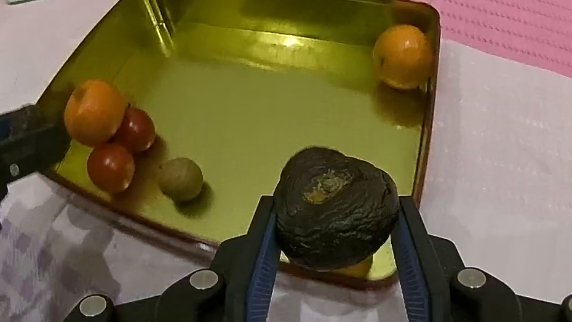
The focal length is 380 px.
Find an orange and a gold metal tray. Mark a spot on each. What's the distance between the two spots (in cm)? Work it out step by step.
Orange: at (401, 52), depth ≈ 22.5 cm
Gold metal tray: at (245, 74), depth ≈ 26.6 cm
Gap in the image plane ≈ 10.5 cm
Depth gap = 26.6 − 22.5 = 4.1 cm
Straight-line distance = √(gap in the image plane² + depth gap²) = √(10.5² + 4.1²) = 11.3 cm
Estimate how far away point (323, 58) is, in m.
0.272
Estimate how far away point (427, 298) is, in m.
0.074
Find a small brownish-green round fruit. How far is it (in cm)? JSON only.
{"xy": [179, 177], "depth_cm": 19.1}
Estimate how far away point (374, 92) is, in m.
0.253
